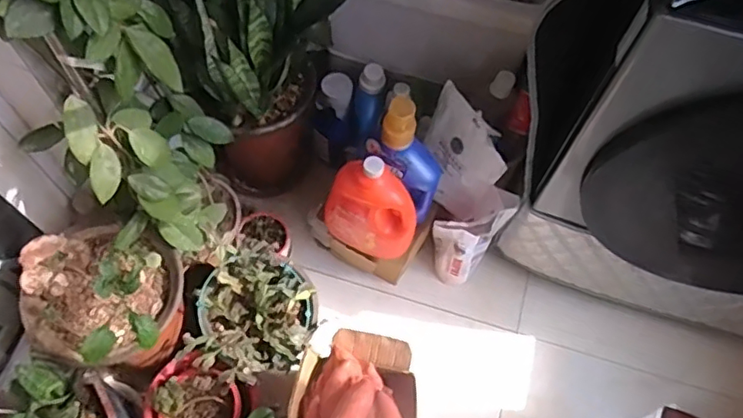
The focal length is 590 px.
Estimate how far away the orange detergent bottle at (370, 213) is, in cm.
106.1
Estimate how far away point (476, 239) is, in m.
1.150
